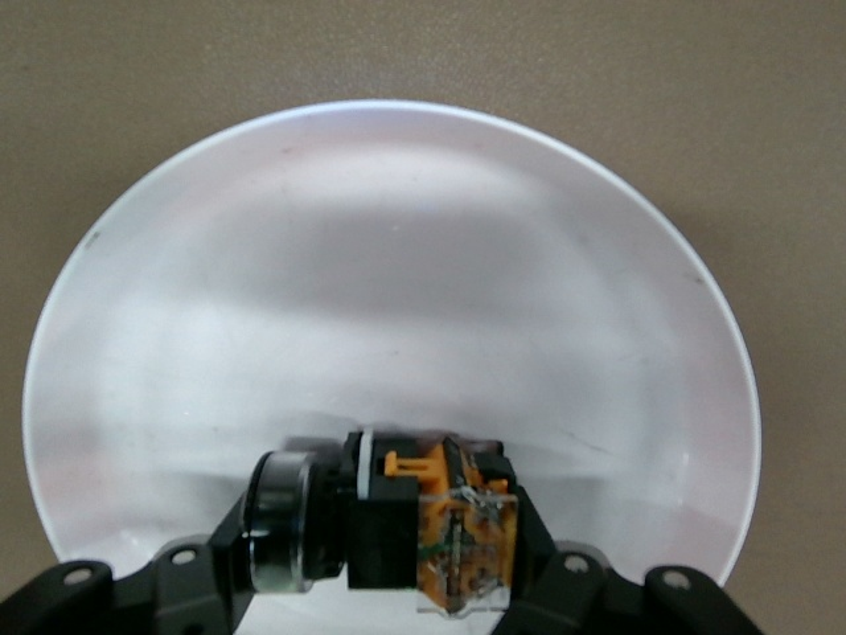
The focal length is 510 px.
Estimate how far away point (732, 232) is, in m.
0.13
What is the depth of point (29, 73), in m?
0.12
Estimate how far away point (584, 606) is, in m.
0.10
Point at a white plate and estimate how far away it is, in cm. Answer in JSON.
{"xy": [331, 270], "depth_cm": 13.4}
